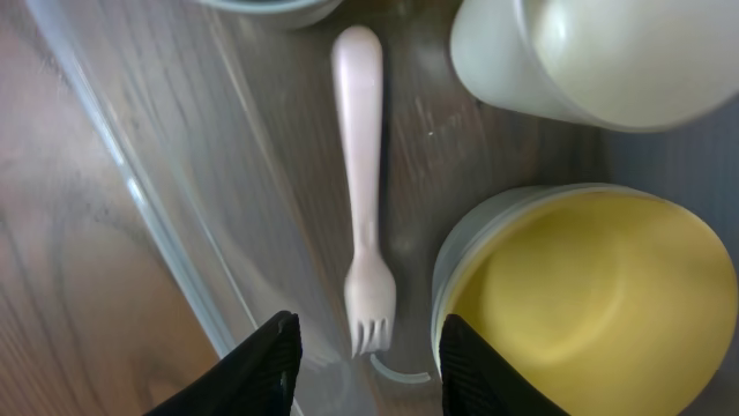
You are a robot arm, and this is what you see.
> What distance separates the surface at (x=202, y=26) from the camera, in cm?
It's roughly 16.6 centimetres from the lens.
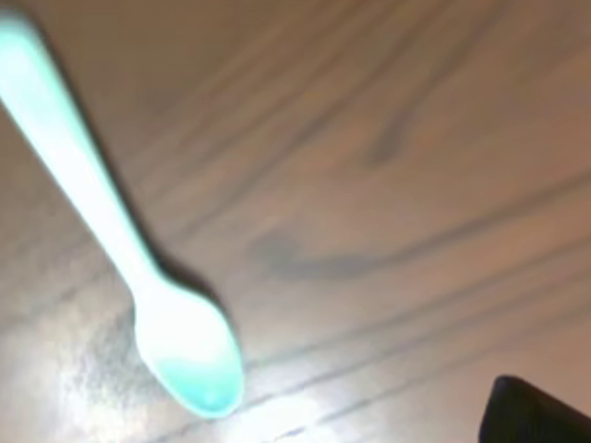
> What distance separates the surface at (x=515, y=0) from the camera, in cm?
It's roughly 22.7 centimetres from the lens.
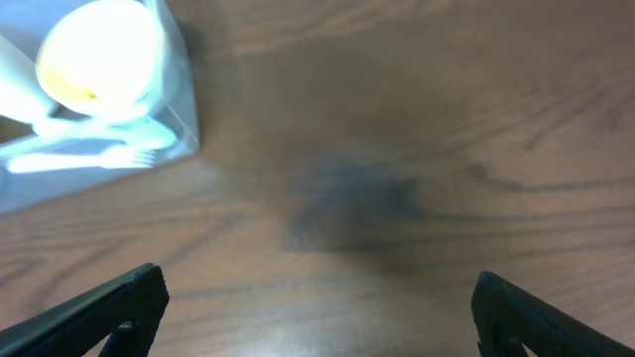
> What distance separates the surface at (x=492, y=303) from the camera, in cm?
It's roughly 8.5 centimetres from the lens.
